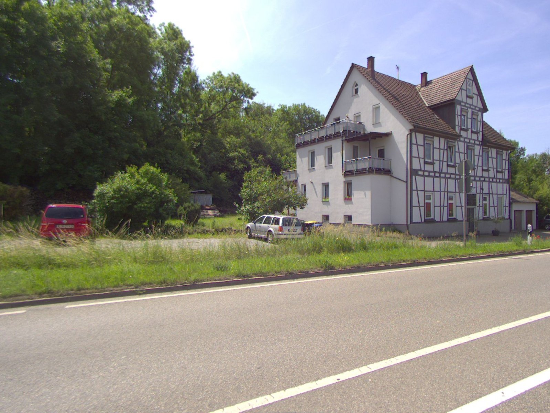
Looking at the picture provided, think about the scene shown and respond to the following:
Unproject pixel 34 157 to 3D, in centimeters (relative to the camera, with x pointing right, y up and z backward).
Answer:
(-1602, 314, -2363)

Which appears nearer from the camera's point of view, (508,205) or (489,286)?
(489,286)

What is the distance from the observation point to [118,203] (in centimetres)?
1808

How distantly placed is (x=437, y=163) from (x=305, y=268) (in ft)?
76.8

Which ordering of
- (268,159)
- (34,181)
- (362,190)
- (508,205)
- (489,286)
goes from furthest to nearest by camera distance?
1. (268,159)
2. (508,205)
3. (34,181)
4. (362,190)
5. (489,286)

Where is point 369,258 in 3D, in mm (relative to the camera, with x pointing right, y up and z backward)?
(2475, -1302, -8704)

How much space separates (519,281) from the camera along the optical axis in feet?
23.0

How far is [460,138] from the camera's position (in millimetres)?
28818

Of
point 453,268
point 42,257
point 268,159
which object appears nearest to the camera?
point 42,257

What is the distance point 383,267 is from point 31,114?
82.8 feet

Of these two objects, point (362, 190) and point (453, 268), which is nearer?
point (453, 268)

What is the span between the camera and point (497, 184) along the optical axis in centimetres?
3225

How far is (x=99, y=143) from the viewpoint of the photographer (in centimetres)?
2620

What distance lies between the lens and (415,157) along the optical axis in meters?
25.3

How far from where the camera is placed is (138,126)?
34784 millimetres

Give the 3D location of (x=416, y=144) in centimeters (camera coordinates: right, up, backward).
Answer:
(1079, 457, -2532)

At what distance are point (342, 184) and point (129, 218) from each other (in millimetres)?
15985

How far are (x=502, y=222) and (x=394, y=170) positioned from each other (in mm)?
15608

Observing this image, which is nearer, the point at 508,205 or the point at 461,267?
the point at 461,267

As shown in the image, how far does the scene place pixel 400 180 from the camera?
82.7 feet

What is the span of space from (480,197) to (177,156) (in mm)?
30416

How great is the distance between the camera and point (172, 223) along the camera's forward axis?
20444 mm

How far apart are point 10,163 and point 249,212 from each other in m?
16.7
